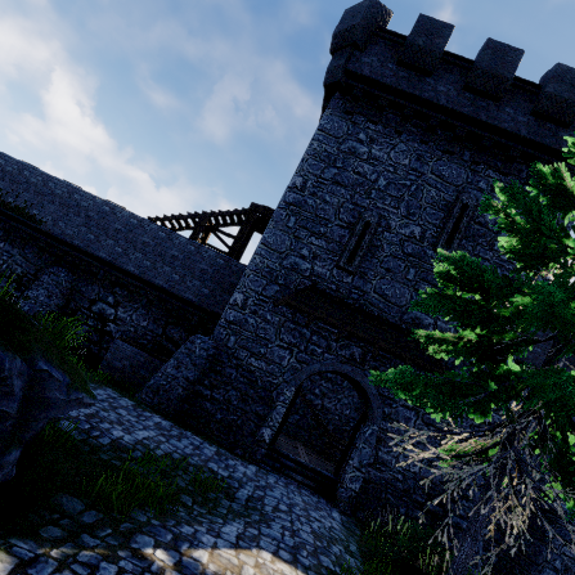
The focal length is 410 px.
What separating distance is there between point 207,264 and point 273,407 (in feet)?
24.7

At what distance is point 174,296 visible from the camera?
18.1 meters

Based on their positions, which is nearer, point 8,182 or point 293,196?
point 293,196

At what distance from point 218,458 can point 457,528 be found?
812cm

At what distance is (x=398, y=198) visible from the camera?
628 inches

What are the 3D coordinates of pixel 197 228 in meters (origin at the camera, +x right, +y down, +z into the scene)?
(-4.39, -2.79, 19.90)

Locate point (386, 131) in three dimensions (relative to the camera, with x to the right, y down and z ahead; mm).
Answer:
(3613, -5735, 16575)

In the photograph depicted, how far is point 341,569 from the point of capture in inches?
253

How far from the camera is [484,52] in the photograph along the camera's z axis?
1619 cm

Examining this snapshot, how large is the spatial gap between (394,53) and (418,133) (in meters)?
3.09

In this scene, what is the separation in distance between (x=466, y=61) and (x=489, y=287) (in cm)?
1283

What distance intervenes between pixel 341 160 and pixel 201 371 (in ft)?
30.8

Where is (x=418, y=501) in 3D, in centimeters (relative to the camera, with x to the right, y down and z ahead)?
(429, 705, 1333)

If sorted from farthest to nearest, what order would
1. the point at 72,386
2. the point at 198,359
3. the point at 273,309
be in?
the point at 273,309 → the point at 198,359 → the point at 72,386

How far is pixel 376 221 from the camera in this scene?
15.6 metres

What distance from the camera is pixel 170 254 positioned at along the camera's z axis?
18538 millimetres

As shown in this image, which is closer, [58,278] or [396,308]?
[396,308]

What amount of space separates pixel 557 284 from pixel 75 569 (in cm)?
614

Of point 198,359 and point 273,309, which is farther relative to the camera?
point 273,309

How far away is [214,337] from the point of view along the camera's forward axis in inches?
578

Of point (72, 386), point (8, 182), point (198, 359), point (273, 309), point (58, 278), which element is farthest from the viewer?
point (8, 182)

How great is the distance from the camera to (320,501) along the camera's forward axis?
12439mm

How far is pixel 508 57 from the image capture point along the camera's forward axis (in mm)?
16148
